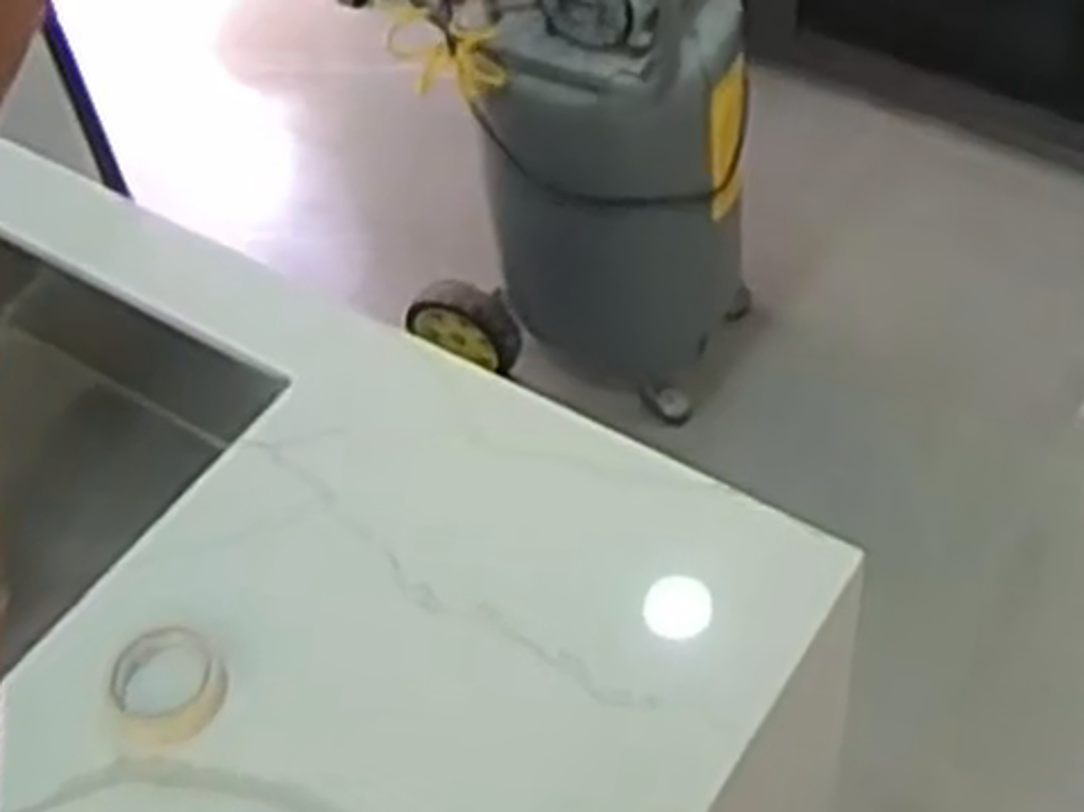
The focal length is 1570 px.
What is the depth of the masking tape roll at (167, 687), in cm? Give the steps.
Edges: (167, 625), (167, 747)
Real size ≈ 10.2 cm
Size in the image = 747 - 625 = 122 px
Depth = focal length × real size / size in the image = 1570 × 10.2 / 122 = 131.3 cm
